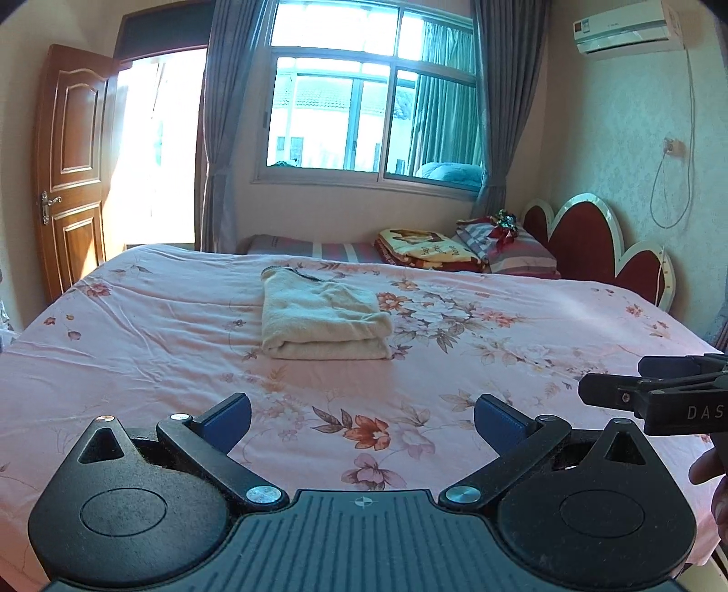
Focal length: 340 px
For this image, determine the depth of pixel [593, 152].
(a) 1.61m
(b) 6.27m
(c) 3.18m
(a) 1.61m
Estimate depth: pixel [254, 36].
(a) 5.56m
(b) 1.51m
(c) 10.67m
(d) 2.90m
(b) 1.51m
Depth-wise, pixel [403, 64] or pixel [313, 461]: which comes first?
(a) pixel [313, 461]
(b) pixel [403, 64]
(a) pixel [313, 461]
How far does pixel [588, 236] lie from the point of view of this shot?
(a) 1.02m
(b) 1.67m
(b) 1.67m
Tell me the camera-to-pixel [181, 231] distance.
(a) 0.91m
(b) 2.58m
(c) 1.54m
(b) 2.58m
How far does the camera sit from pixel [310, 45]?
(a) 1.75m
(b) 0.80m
(a) 1.75m
